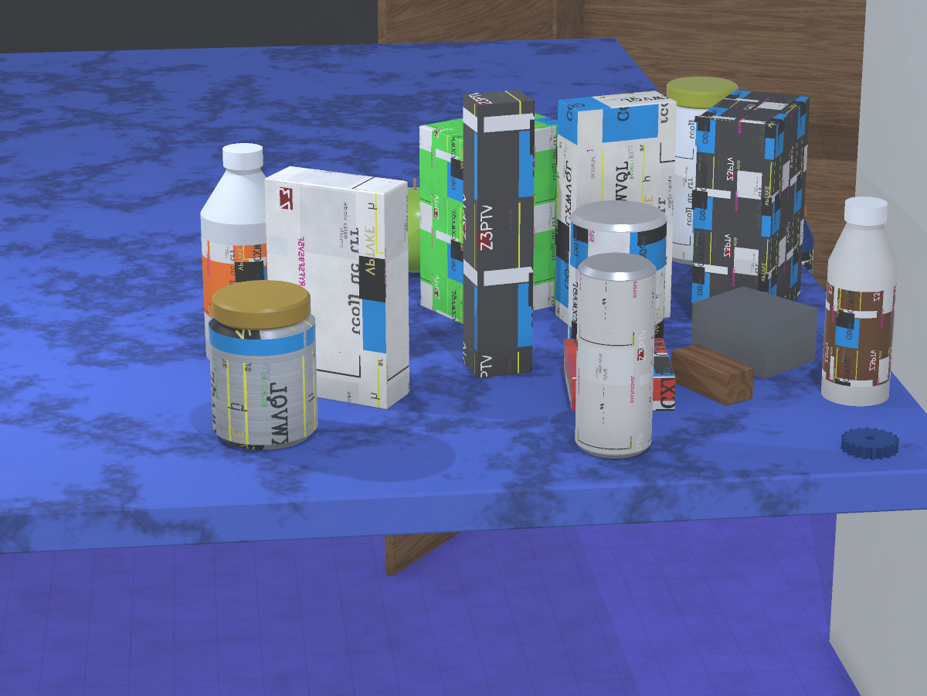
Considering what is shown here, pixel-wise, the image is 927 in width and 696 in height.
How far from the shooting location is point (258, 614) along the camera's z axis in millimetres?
3294

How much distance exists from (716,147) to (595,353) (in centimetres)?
31.1

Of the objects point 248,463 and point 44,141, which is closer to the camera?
point 248,463

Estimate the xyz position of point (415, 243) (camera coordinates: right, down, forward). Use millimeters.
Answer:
(-40, -88, 1952)

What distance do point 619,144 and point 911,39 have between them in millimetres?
1030

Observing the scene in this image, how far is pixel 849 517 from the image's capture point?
3087 mm

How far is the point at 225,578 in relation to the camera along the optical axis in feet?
11.175

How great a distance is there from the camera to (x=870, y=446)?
1.597 meters

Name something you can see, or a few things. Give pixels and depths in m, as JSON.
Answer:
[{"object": "bottle", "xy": [860, 308], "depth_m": 1.667}, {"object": "gear", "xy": [870, 443], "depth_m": 1.602}]

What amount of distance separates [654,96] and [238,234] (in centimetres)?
35.2

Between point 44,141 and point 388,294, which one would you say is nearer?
point 388,294

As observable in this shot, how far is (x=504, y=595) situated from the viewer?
10.988 feet

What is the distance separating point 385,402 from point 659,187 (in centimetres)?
30.8

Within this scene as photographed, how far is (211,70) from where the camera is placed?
2711 millimetres

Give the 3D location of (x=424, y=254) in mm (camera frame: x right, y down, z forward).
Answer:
(-32, -76, 1887)

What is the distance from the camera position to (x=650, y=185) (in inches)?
72.15

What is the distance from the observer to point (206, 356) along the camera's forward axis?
179.3 cm

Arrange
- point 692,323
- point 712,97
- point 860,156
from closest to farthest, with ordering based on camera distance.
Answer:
point 692,323, point 712,97, point 860,156
